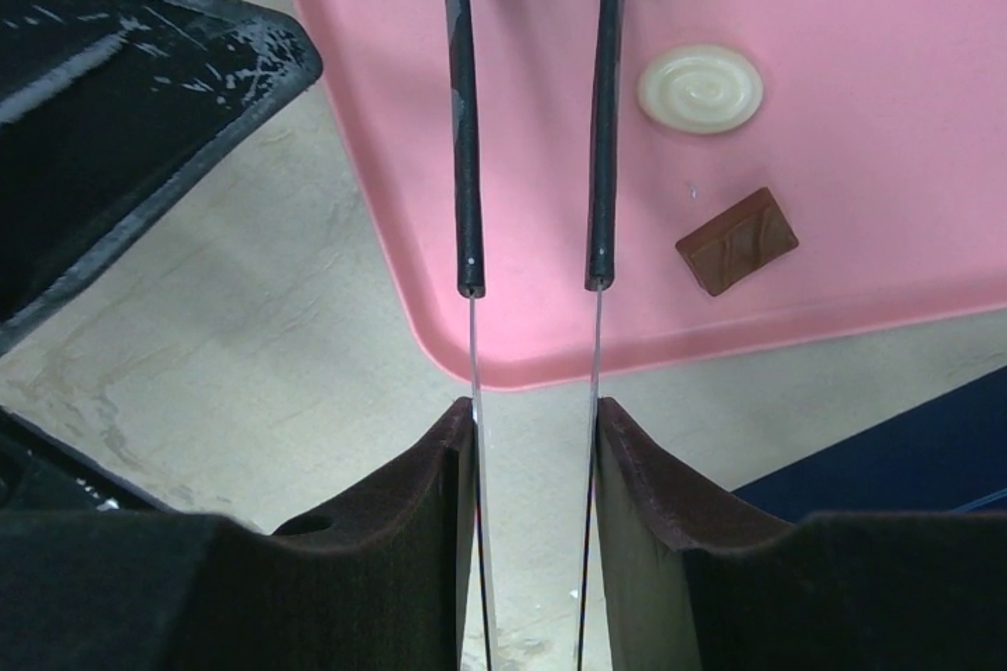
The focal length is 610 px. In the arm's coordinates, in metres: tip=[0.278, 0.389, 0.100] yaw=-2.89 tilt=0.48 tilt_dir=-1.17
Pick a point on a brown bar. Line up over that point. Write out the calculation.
Brown bar: pixel (747, 236)
Going straight down, the gripper lands at: (557, 293)
Gap right in the image ≈ 0.063 m
Gap up in the image ≈ 0.026 m
Image right, in the arm's axes = (cos(yaw), sin(yaw)) = (cos(-2.89), sin(-2.89)) = (-0.969, -0.249)
Image up, in the arm's axes = (-sin(yaw), cos(yaw)) = (0.249, -0.969)
Move = gap right × image right + gap up × image up = 0.063 × (-0.969, -0.249) + 0.026 × (0.249, -0.969) = (-0.055, -0.041) m
Goal = tip + move = (0.278, 0.389) + (-0.055, -0.041) = (0.223, 0.348) m
Length of the move = √((-0.055)² + (-0.041)²) = 0.069 m
Already lined up (within 0.02 m)? 0.069 ≥ 0.02, so no
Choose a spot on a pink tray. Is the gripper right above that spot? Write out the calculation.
Pink tray: pixel (940, 111)
Going straight down, the gripper lands at: (557, 293)
Gap right in the image ≈ 0.121 m
Gap up in the image ≈ 0.065 m
Image right, in the arm's axes = (cos(yaw), sin(yaw)) = (cos(-2.89), sin(-2.89)) = (-0.969, -0.249)
Image up, in the arm's axes = (-sin(yaw), cos(yaw)) = (0.249, -0.969)
Move = gap right × image right + gap up × image up = 0.121 × (-0.969, -0.249) + 0.065 × (0.249, -0.969) = (-0.101, -0.093) m
Goal = tip + move = (0.278, 0.389) + (-0.101, -0.093) = (0.177, 0.296) m
Length of the move = √((-0.101)² + (-0.093)²) = 0.137 m
Lined up (within 0.02 m)? 0.137 ≥ 0.02, so no
